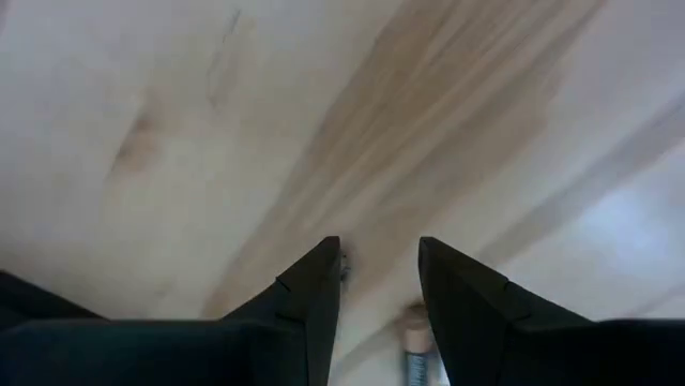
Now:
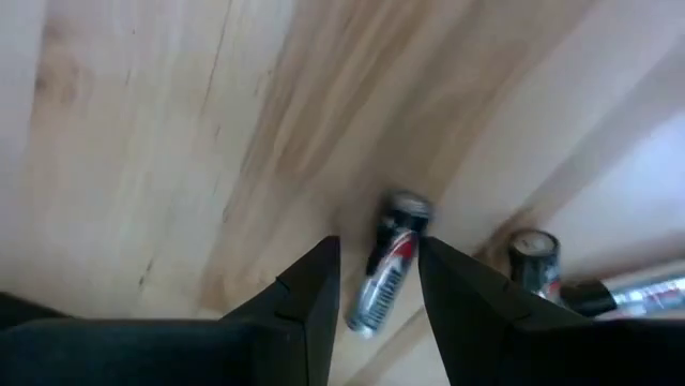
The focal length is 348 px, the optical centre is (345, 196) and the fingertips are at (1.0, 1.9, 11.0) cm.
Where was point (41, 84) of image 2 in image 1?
[123, 153]
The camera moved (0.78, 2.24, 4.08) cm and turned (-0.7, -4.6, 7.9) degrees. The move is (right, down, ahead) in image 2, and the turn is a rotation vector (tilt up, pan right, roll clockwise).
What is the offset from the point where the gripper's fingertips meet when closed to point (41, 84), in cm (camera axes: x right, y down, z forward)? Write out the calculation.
Same point in image 1: (123, 153)
Lens distortion: small
Corrected for the turn = (123, 153) rotated by (0.7, 4.6, -7.9) degrees = (156, 178)
Disparity in x = 156 − 41 = 115 px
Pixels from centre = 156 − 345 = -189 px
Depth = (focal length × move right − pixels from centre × move ahead) / disparity = (348 × 0.78 − (-189) × 4.08) / 115 = (271.44 − (-771.12)) / 115 = 1042.56 / 115 = 9.1 cm
Right of the camera = (x − centre x) × depth / focal length = (41 − 345) × 9.1 / 348 = -7.9 cm
Down from the camera = (y − centre y) × depth / focal length = (84 − 196) × 9.1 / 348 = -2.9 cm
Offset = (right, down, depth) − fingertips = (-7.9, -2.9, 9.1) − (1.0, 1.9, 11.0) = (-8.9, -4.8, -1.9) cm
Between the fingers? no
